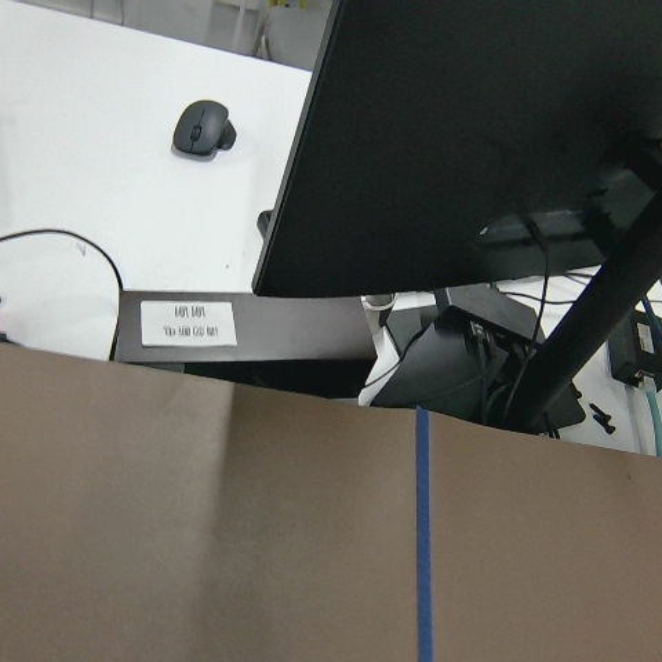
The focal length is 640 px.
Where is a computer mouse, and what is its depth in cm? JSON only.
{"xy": [204, 130], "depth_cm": 80.5}
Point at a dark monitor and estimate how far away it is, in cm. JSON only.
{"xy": [462, 120], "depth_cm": 39.9}
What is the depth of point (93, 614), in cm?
36.6
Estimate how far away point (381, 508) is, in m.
0.447
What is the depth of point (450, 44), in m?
0.350
